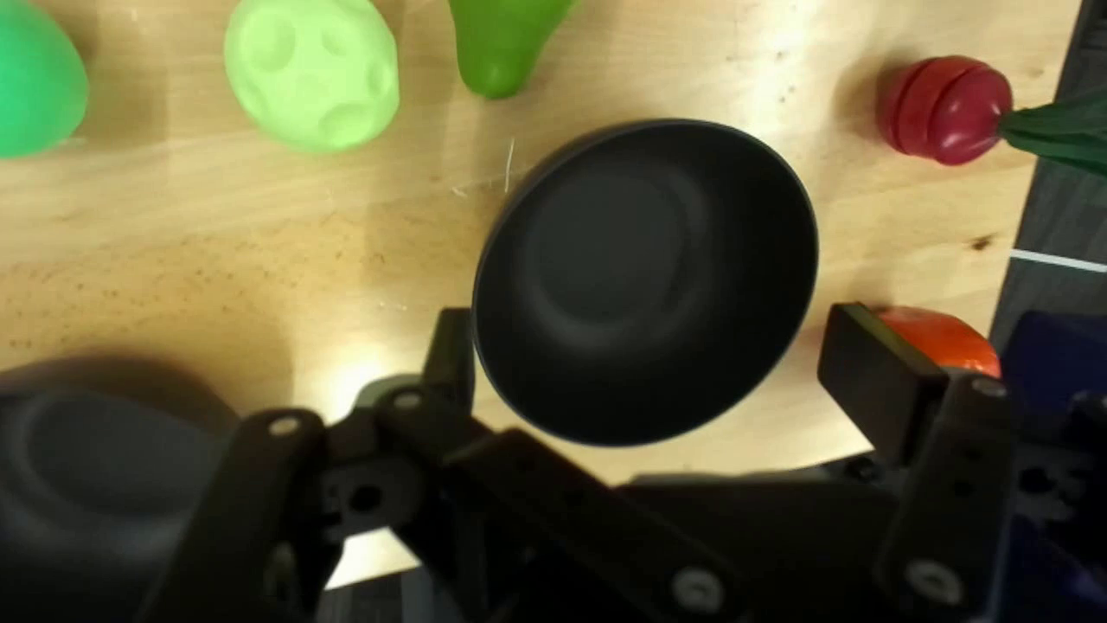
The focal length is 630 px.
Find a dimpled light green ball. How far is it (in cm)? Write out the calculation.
Position in the image: (309, 48)
Edge pixels: (228, 76), (397, 76)
Apparent size = 397 − 228 = 169 px
Physical size ≈ 5.8 cm
Depth = focal length × physical size ÷ apparent size = 630 × 5.8 ÷ 169 = 21.6 cm
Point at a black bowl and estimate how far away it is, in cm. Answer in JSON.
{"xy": [643, 288], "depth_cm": 35.4}
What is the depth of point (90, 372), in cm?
30.0
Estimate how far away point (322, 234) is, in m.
0.31
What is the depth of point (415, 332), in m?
0.34
